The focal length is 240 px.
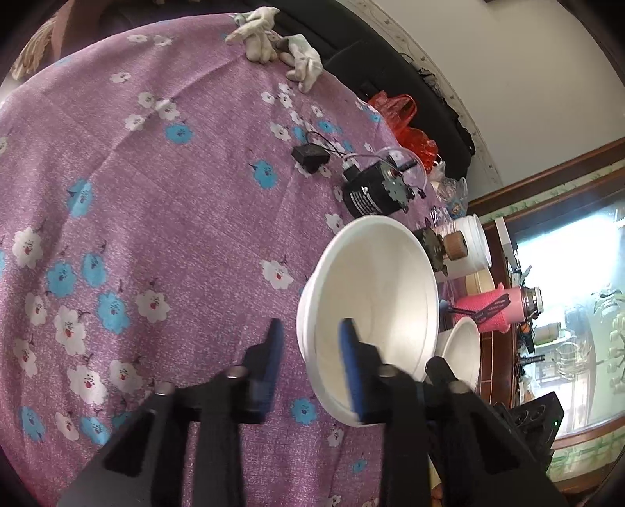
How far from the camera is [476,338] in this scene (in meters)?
0.28

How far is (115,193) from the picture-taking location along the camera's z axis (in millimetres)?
109

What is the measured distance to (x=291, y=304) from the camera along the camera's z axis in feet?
0.58

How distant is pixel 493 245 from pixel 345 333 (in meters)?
1.39

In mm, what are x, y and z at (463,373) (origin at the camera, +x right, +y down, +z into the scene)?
(230, 168, 282)

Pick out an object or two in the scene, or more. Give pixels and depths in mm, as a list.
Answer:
- black motor [373, 191]: 231 mm
- purple flowered counter [156, 218]: 126 mm
- small white foam bowl [375, 289]: 202 mm

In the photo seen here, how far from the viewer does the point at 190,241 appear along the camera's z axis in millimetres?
138

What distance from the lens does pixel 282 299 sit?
6.78 inches

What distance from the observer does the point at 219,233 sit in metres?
0.15

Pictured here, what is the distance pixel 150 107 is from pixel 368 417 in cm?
24.1

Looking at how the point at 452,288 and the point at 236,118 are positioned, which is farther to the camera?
the point at 452,288

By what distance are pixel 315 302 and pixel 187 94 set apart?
0.21m

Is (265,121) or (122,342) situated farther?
(265,121)

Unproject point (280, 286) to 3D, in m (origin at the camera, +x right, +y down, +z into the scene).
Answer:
(-0.023, 0.018, 0.174)

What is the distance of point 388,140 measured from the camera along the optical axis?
37.7 cm

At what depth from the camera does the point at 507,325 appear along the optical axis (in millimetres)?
322

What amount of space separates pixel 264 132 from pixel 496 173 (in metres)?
1.88

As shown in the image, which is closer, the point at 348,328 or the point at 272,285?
the point at 348,328
